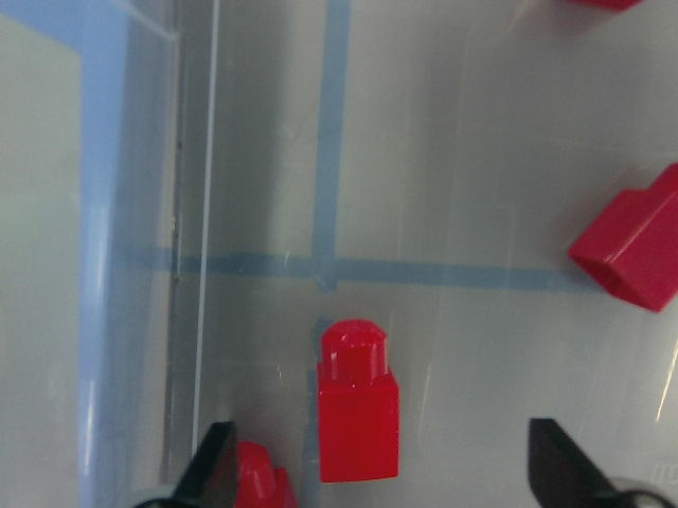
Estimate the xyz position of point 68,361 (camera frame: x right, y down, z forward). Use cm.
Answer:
(-10.1, 3.9, 18.2)

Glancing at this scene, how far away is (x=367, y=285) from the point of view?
21.3 cm

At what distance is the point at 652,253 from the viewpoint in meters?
0.18

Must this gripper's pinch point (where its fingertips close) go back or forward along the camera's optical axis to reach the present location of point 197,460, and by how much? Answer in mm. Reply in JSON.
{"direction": "back", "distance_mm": 37}

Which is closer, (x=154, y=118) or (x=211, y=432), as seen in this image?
(x=211, y=432)

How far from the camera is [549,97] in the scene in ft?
0.67

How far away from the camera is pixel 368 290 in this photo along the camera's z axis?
0.700ft

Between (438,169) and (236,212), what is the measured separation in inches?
3.39

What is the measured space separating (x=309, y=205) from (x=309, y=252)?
0.02 m

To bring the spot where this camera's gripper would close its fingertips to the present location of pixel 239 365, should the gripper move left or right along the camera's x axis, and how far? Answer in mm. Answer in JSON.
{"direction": "left", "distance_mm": 57}

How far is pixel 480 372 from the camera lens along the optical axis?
22.4 centimetres

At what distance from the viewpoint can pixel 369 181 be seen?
0.21m

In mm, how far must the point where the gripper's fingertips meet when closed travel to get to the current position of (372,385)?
24

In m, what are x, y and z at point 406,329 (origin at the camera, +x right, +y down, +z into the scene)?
(0.029, 0.033, 0.218)

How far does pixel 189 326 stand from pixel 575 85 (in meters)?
0.19

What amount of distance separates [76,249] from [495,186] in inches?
6.61

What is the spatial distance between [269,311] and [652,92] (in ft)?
0.62

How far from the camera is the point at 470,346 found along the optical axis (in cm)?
22.1

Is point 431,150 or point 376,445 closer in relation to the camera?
point 376,445

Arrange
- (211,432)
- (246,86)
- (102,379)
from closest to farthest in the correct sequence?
(211,432)
(102,379)
(246,86)

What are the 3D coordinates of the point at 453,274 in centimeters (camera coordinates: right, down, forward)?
(4.9, 0.8, 21.5)

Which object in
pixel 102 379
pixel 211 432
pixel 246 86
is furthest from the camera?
pixel 246 86

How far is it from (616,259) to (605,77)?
0.08m

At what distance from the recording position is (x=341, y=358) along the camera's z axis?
186mm

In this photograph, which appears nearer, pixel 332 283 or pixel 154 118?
pixel 154 118

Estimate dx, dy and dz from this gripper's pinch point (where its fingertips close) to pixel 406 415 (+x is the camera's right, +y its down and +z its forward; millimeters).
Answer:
(17, 15, 64)

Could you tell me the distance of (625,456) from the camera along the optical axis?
0.24 metres
